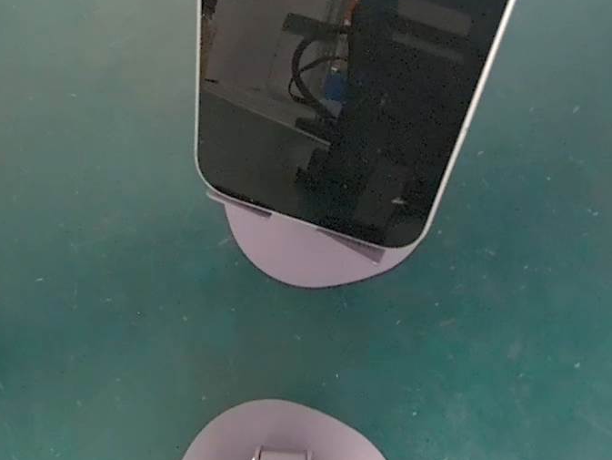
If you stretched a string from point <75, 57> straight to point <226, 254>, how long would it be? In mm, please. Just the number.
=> 105
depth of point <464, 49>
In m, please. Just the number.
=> 0.135
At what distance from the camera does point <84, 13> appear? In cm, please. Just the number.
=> 26.0
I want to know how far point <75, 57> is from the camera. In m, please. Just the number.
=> 0.255
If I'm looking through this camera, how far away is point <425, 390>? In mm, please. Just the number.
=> 226
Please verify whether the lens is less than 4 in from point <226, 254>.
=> no
